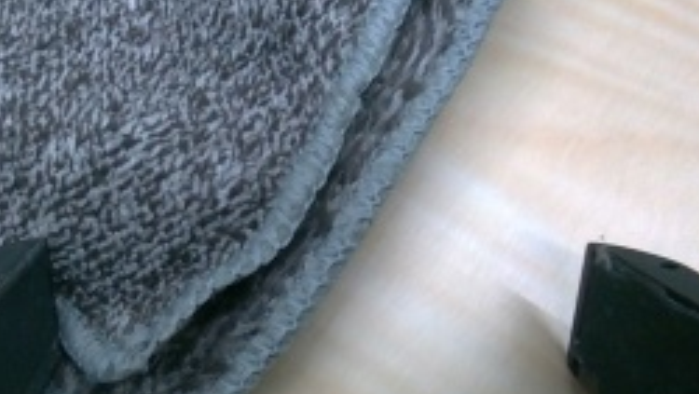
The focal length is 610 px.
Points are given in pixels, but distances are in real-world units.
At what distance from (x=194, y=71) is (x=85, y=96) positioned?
0.020 m

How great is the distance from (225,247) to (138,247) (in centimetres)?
1.3

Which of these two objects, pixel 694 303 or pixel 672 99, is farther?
pixel 672 99

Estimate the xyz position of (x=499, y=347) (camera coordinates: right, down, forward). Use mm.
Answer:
(25, 26, 105)

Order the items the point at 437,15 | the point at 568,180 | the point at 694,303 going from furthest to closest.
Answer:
the point at 568,180 → the point at 437,15 → the point at 694,303

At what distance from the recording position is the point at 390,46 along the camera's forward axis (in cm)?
9.4

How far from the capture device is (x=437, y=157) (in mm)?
121

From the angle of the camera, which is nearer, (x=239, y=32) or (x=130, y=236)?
(x=130, y=236)

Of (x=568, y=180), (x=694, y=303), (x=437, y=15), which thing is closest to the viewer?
(x=694, y=303)

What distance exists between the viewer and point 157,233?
8.8cm

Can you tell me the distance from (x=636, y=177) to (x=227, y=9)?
0.271 ft

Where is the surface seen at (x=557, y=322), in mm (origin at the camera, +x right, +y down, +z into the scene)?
(35, 22, 109)

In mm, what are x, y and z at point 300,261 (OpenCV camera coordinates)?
(-7, 9, 86)

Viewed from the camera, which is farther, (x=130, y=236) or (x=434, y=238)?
(x=434, y=238)

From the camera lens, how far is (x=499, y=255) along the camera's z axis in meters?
0.113

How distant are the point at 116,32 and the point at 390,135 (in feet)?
0.179

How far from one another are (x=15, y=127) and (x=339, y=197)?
0.182 ft

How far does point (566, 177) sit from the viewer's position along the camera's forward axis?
0.122 meters

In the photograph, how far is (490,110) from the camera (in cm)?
12.7

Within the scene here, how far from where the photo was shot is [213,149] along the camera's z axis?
0.324 ft

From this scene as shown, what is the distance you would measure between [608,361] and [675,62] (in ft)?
0.255

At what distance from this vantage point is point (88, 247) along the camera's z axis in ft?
0.275

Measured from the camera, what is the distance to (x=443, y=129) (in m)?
0.124
